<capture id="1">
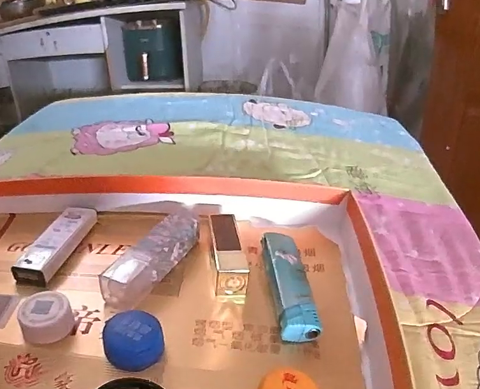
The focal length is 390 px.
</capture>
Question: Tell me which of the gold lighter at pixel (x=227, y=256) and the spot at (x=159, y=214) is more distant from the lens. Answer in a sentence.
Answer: I'd go with the spot at (x=159, y=214).

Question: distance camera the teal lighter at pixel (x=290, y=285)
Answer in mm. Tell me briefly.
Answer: Estimated at 211 millimeters.

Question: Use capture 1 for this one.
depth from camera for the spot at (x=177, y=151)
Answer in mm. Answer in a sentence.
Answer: I'd estimate 390 millimeters.

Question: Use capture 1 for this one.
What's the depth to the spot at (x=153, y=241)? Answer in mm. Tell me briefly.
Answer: Close to 223 millimeters.

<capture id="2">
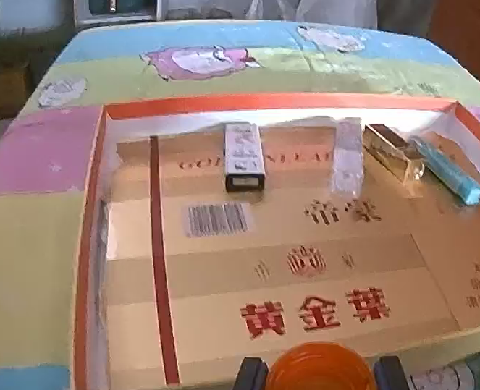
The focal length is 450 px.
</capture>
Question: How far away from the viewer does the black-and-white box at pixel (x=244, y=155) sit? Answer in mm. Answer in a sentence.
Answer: It's about 292 millimeters away.

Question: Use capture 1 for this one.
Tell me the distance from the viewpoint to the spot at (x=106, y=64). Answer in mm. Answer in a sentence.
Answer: It's 1620 millimeters away.

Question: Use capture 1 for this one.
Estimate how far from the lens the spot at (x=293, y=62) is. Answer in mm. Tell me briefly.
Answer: 1387 millimeters.

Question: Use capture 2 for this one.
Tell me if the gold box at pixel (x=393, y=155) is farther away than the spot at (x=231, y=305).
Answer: yes

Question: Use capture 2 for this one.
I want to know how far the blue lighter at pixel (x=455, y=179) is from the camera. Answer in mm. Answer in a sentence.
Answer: The camera is 291 millimeters from the blue lighter at pixel (x=455, y=179).

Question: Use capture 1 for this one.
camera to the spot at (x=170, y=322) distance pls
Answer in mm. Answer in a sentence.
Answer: The camera is 193 millimeters from the spot at (x=170, y=322).

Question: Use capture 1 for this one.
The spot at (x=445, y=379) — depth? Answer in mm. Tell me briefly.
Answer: Estimated at 182 millimeters.

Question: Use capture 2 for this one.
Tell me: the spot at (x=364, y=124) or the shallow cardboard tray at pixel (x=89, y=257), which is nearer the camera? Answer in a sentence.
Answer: That's the shallow cardboard tray at pixel (x=89, y=257).

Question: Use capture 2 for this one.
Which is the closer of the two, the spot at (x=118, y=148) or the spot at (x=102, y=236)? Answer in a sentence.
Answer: The spot at (x=102, y=236) is the nearer one.

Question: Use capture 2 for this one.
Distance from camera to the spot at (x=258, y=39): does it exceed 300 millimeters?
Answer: yes

